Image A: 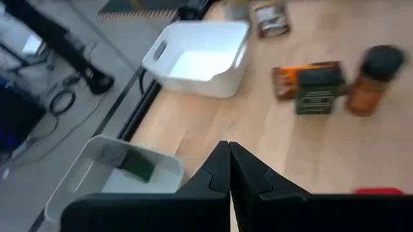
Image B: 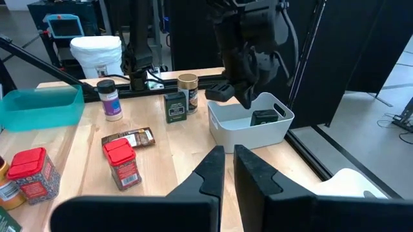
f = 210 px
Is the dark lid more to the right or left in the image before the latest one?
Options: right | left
right

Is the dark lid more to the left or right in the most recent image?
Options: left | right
left

